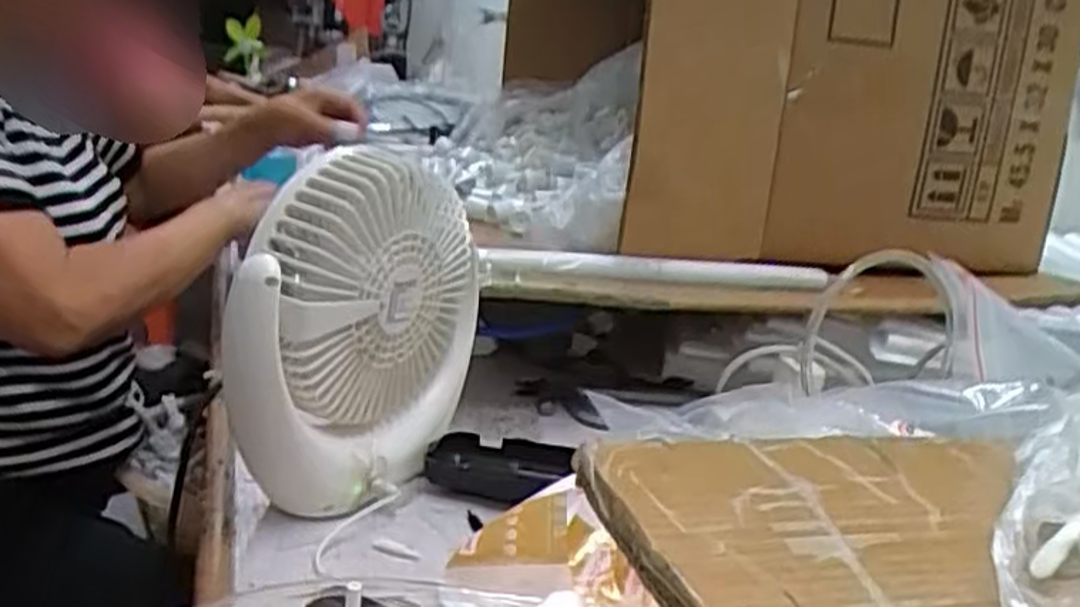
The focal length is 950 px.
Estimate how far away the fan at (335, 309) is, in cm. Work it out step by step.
Endpoints: (341, 146), (339, 516)
Actual size: about 22.9 cm
Size in pixels = sqrt((341 - 339)^2 + (516 - 146)^2) = 370 px
Depth = focal length * actual size / size in pixels = 950 * 22.9 / 370 = 58.8 cm
